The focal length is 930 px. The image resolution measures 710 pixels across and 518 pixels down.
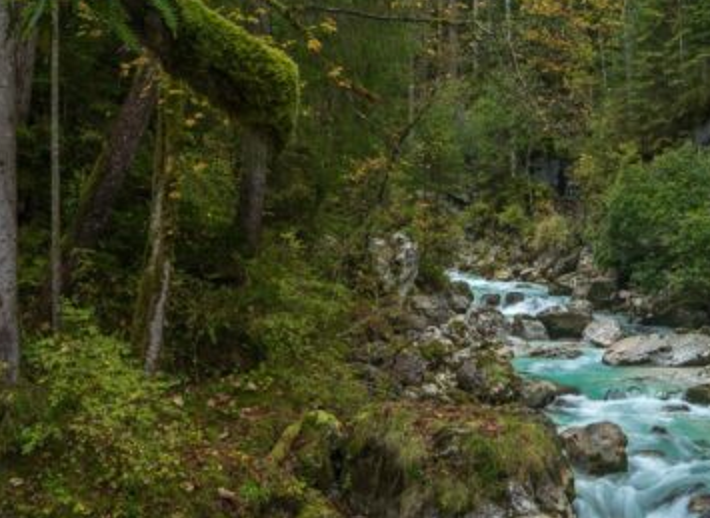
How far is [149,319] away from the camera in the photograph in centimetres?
858

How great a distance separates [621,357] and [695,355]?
4.63 feet

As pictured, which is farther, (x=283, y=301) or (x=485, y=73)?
(x=283, y=301)

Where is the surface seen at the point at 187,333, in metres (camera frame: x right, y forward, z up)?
(-1.67, 9.50, -0.74)

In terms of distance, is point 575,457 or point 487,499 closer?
point 487,499

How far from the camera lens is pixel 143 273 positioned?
8.98 meters

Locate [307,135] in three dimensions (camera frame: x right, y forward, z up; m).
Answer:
(-0.58, 11.30, 1.51)

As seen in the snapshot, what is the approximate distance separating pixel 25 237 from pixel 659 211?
15.3 meters

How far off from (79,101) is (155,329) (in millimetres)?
3719

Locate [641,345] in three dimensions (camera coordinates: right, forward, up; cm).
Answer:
(546, 1749, -165)

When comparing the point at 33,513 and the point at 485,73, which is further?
the point at 33,513

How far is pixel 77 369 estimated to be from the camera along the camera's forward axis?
725 cm

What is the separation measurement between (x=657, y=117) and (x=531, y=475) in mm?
20121

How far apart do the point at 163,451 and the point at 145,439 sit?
0.16 metres

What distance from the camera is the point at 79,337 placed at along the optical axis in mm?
8165

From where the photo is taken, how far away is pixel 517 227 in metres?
29.3

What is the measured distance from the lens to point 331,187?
12.3 m

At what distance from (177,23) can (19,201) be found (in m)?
8.46

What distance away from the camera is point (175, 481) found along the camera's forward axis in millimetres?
7014

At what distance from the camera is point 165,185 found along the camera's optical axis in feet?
28.0

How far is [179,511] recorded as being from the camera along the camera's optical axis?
6.88m

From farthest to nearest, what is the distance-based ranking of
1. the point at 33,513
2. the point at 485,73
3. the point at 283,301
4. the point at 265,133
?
the point at 283,301 → the point at 33,513 → the point at 485,73 → the point at 265,133

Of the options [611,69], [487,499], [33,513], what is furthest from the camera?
[611,69]
